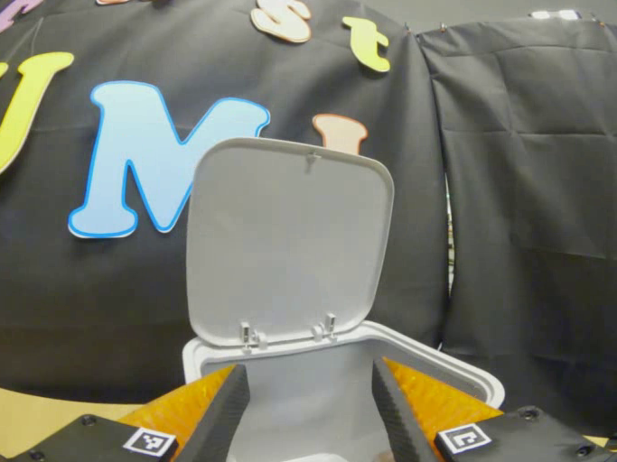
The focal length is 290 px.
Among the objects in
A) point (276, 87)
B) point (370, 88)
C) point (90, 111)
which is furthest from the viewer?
point (370, 88)

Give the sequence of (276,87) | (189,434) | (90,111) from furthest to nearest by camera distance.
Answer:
(276,87), (90,111), (189,434)

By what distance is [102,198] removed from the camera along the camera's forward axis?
1.361 ft

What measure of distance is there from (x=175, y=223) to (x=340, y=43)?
69.0cm

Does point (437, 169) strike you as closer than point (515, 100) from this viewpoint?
No

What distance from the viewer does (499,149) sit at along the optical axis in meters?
0.66

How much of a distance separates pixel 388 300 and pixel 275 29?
864mm

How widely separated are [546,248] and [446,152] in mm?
446

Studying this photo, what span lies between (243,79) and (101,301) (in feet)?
1.89

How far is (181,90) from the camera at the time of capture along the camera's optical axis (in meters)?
0.47

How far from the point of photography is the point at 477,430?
6.3cm

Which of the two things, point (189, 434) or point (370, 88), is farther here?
point (370, 88)

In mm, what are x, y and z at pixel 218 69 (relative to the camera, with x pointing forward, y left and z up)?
(505, 187, 391)

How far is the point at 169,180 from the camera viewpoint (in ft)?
1.54

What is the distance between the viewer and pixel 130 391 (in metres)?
0.42

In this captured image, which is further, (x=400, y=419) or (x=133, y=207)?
(x=133, y=207)

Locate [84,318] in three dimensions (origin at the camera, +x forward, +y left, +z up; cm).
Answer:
(38.6, 40.6, -17.6)

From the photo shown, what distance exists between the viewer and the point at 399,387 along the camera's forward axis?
11.1 centimetres

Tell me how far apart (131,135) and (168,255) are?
0.26 metres

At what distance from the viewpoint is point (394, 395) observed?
4.08 inches

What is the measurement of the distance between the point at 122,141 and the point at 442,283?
0.95 meters

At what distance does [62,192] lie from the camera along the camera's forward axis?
37.8 cm

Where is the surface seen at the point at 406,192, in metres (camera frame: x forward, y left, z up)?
(0.773, -0.273, 0.124)
